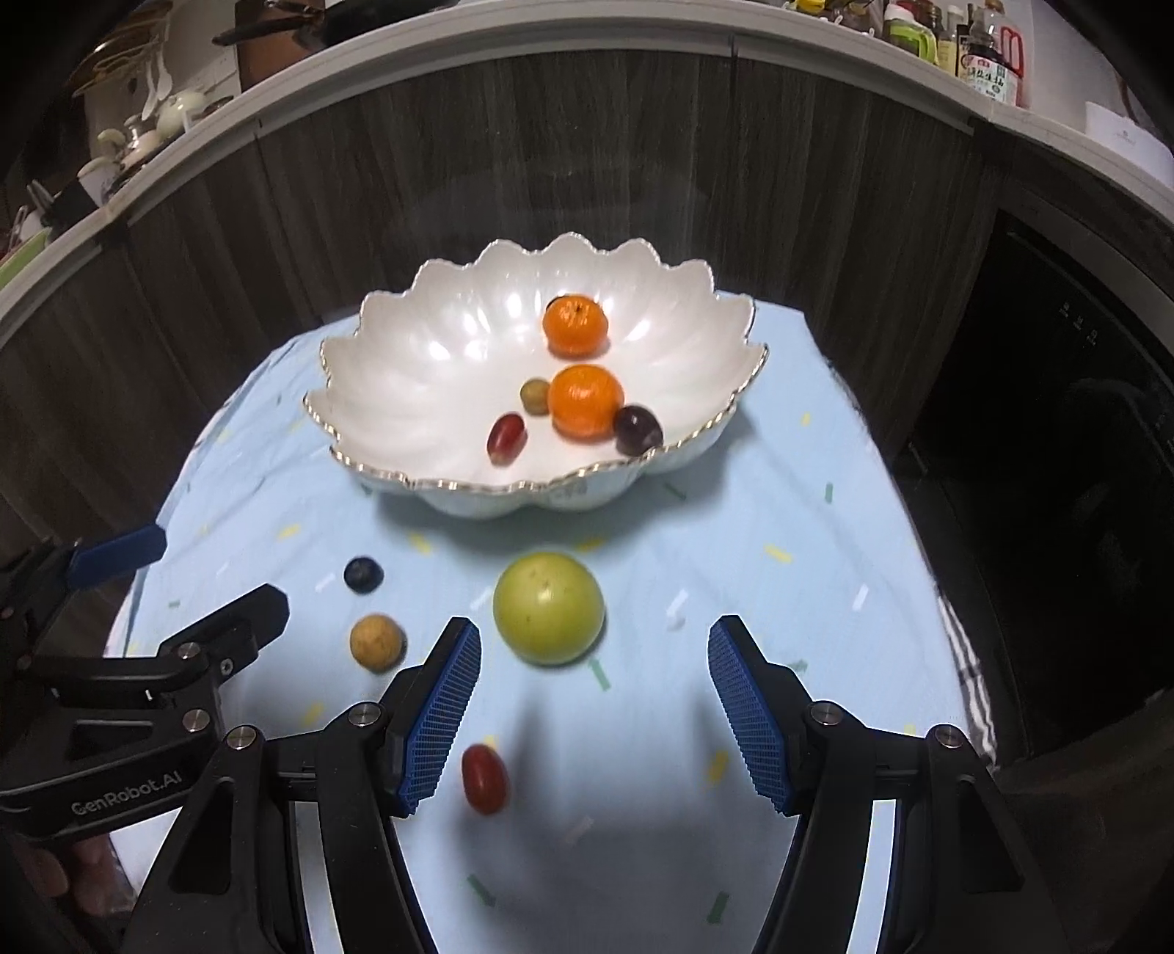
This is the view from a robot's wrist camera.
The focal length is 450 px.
In terms of the image's left and right, which way does the red grape go to reach the pale blue cloth seen at (770, 514)? Return JSON. Answer: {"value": "right"}
Horizontally in the photo, is the path from the blueberry to the green apple to the right or to the left? Return JSON. Answer: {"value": "right"}
If someone dragged the green apple to the white scalloped bowl seen at (411, 381), would that drag bring the object closer to the camera or farther from it? Return JSON. Answer: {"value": "farther"}
The red grape doesn't move. Which direction in the frame, up or down, does the blueberry have to travel to reach it? Return JSON. Answer: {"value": "down"}
Imagine someone sliding the white scalloped bowl seen at (411, 381) over to the pale blue cloth seen at (770, 514). Right or left, in the image? Return JSON. Answer: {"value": "right"}
